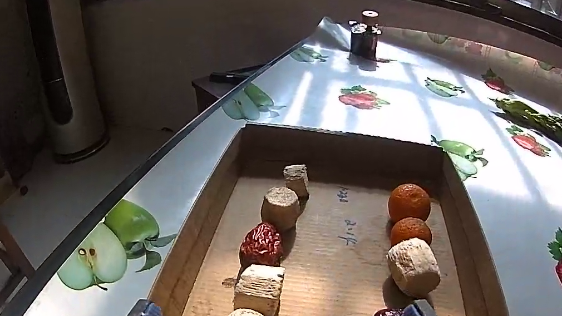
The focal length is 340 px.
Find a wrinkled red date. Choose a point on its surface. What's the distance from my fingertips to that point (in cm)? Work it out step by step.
Where the fingertips would meet: at (282, 298), depth ≈ 13.1 cm
Wrinkled red date: at (261, 247), depth ≈ 21.9 cm
Ahead = object depth − fingertip depth = 21.9 − 13.1 = 8.8 cm
Right of the fingertips ≈ -1.4 cm
Down from the fingertips ≈ -1.0 cm
Straight-line distance = √(ahead² + right² + down²) = √(8.8² + (-1.4)² + (-1.0)²) = 9.0 cm
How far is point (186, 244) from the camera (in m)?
0.222
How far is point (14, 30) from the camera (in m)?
1.142
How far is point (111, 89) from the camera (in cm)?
174.0
